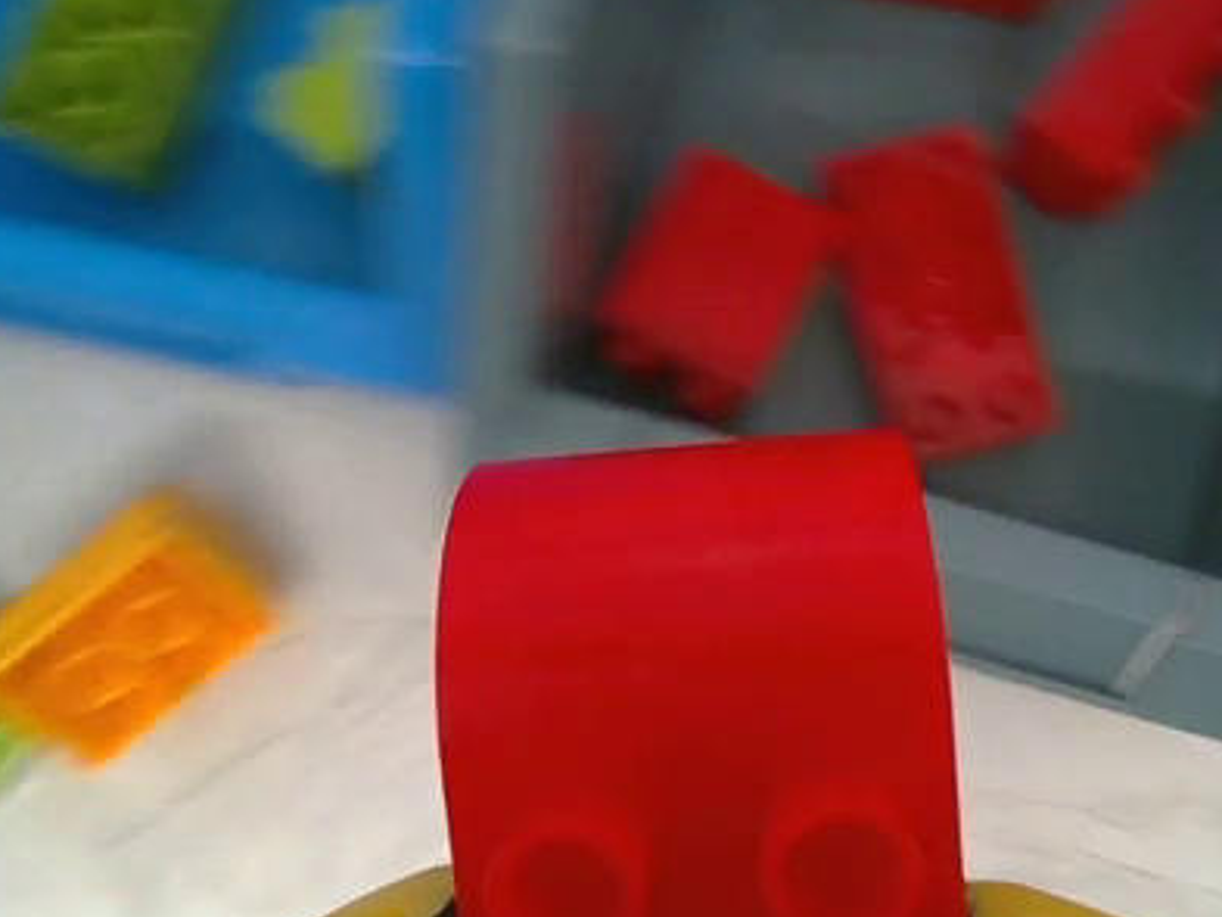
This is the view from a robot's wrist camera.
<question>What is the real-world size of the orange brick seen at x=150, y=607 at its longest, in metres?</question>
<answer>About 0.05 metres</answer>
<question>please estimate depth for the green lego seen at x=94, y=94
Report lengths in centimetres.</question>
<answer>About 24 centimetres</answer>
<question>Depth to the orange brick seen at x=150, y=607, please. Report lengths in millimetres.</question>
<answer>About 230 millimetres</answer>
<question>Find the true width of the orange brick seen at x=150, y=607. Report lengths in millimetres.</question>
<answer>About 35 millimetres</answer>
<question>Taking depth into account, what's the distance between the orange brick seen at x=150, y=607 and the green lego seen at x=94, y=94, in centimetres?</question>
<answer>About 10 centimetres</answer>
